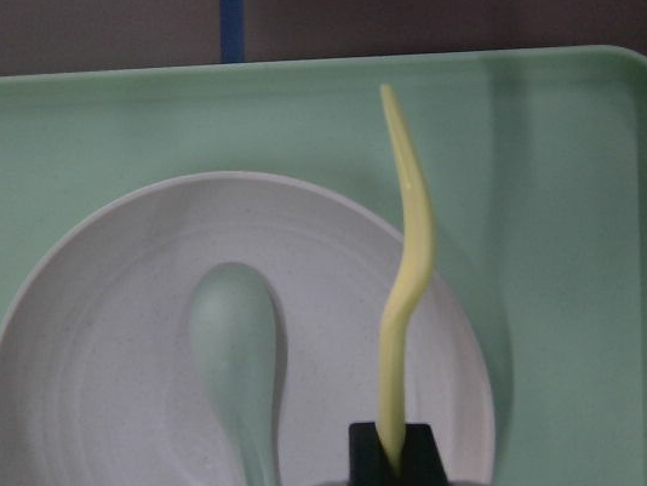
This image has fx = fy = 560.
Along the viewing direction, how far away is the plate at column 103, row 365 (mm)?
242
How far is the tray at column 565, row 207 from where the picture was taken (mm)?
230
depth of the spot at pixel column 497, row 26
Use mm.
234
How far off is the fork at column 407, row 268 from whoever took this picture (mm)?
179
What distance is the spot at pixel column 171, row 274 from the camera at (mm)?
239
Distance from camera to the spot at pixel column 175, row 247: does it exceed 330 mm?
No.
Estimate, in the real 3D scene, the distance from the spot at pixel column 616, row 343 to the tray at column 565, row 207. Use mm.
60
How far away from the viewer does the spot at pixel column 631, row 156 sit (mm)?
227
